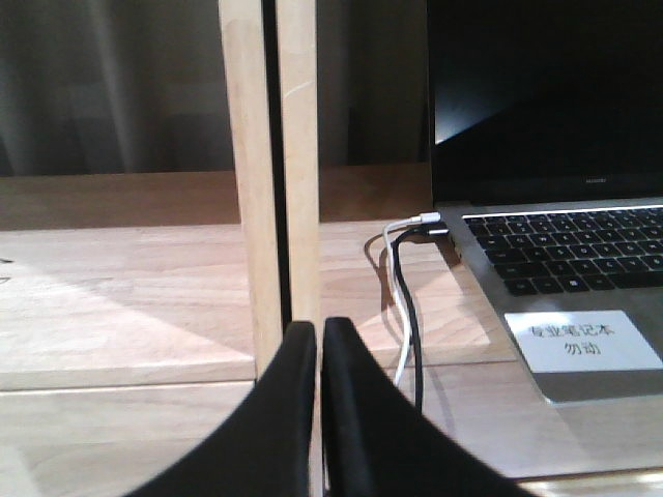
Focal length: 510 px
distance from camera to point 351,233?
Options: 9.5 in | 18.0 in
18.0 in
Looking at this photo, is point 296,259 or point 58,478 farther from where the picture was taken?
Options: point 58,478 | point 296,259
point 58,478
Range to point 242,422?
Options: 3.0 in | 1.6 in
3.0 in
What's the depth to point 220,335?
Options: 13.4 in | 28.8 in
13.4 in
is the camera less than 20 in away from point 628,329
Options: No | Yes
Yes
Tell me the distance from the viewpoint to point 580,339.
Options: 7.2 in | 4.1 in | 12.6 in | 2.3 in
12.6 in
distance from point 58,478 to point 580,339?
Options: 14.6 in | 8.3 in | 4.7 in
14.6 in
